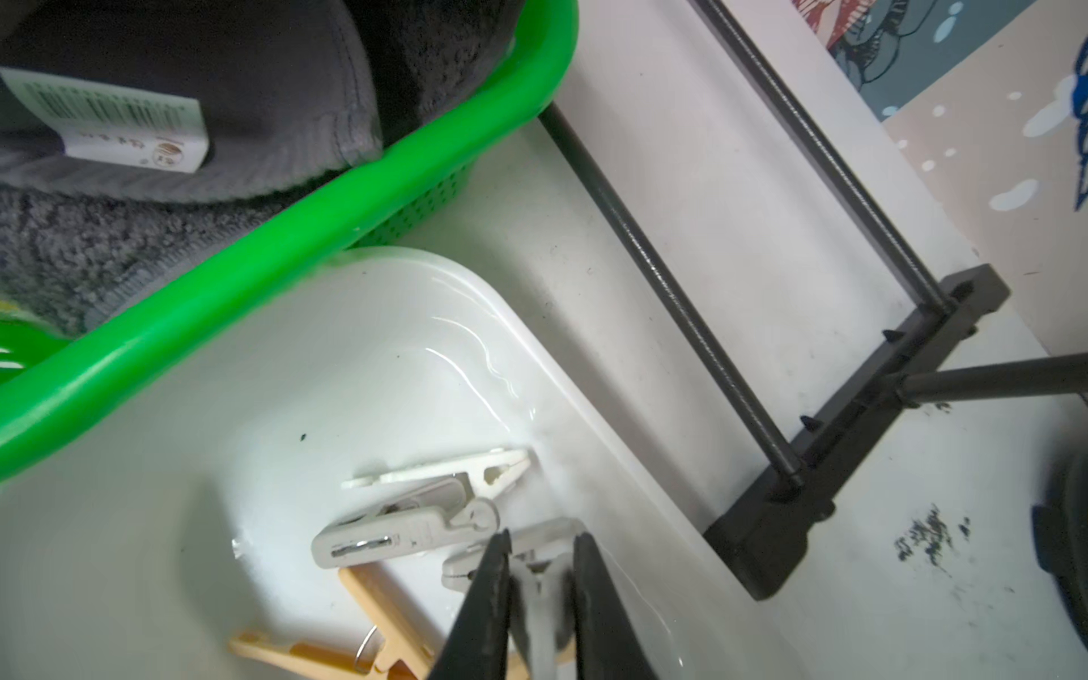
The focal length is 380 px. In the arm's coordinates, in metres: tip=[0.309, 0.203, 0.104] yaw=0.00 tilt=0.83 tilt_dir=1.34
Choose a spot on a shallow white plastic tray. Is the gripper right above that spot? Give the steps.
Shallow white plastic tray: pixel (387, 366)
Where the gripper would land: (543, 553)
Gap right in the image ~ -0.056 m
Gap up in the image ~ 0.063 m
Image right, in the arm's axes = (cos(yaw), sin(yaw)) = (cos(0.00), sin(0.00)) = (1.000, 0.000)
Image up, in the arm's axes = (-sin(yaw), cos(yaw)) = (0.000, 1.000)
Move = gap right * image right + gap up * image up = -0.056 * (1.000, 0.000) + 0.063 * (0.000, 1.000) = (-0.056, 0.063) m
Target = tip + move = (0.309, 0.203) + (-0.056, 0.063) = (0.253, 0.266) m
Length of the move = sqrt((-0.056)**2 + 0.063**2) = 0.084 m
Lined up (within 0.02 m)? 0.084 >= 0.02, so no
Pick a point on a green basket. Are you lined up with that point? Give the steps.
Green basket: pixel (122, 355)
Where the gripper would land: (543, 553)
Gap right in the image ~ -0.093 m
Gap up in the image ~ 0.038 m
Image right, in the arm's axes = (cos(yaw), sin(yaw)) = (cos(0.00), sin(0.00)) = (1.000, 0.000)
Image up, in the arm's axes = (-sin(yaw), cos(yaw)) = (0.000, 1.000)
Move = gap right * image right + gap up * image up = -0.093 * (1.000, 0.000) + 0.038 * (0.000, 1.000) = (-0.093, 0.038) m
Target = tip + move = (0.309, 0.203) + (-0.093, 0.038) = (0.216, 0.241) m
Length of the move = sqrt((-0.093)**2 + 0.038**2) = 0.100 m
Lined up (within 0.02 m)? 0.100 >= 0.02, so no
